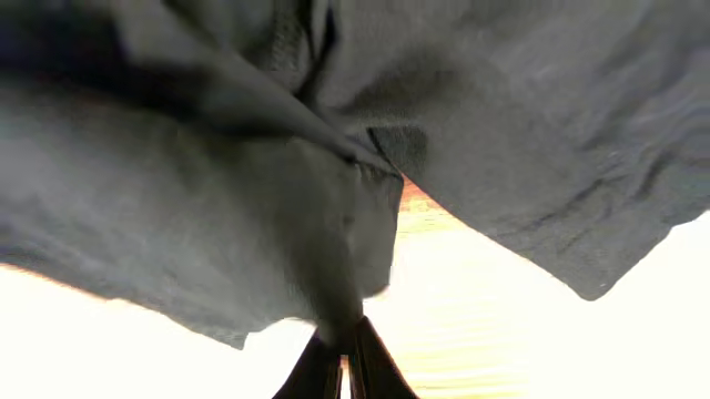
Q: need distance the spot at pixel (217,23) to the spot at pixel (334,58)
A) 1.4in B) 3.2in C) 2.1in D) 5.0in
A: C
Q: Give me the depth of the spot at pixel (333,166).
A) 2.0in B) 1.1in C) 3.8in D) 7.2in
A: D
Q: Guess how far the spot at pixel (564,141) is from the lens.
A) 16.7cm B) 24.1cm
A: A
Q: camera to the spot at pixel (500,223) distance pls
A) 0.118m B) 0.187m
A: B
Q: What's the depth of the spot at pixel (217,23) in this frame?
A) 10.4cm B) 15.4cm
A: B
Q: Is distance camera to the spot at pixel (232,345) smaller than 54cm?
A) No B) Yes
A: B
